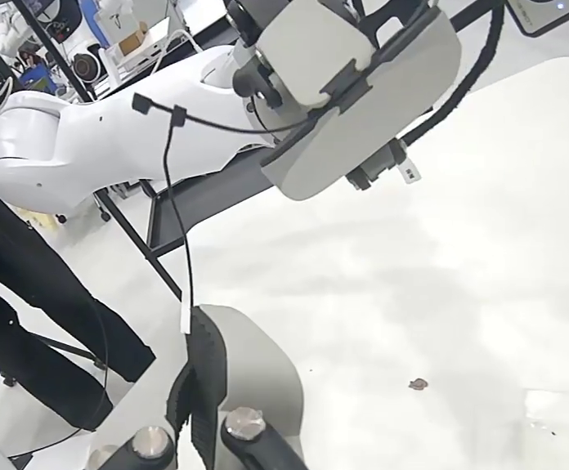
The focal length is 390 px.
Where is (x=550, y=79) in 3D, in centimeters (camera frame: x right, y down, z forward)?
(32.9, -19.2, 58.4)

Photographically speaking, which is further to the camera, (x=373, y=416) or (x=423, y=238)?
(x=423, y=238)

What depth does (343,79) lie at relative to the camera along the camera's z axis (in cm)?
10.7

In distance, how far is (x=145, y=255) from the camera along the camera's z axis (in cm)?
99.7

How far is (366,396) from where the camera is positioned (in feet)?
1.117

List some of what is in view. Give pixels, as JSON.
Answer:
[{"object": "tie", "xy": [189, 279]}]

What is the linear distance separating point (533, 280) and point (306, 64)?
1.123 feet

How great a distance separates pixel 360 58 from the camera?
0.352 ft

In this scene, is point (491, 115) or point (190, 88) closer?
point (190, 88)

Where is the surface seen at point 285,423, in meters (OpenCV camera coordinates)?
(0.000, 0.041, 0.082)

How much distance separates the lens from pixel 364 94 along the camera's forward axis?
0.361 ft

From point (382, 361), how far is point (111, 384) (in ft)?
3.500

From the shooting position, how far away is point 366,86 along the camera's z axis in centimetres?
10.8

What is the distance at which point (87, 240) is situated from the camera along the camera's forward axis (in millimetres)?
2087

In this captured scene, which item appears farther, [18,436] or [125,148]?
[18,436]

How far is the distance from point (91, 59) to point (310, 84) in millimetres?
2325

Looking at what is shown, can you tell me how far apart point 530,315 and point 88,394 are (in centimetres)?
102.7

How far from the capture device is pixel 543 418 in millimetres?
289
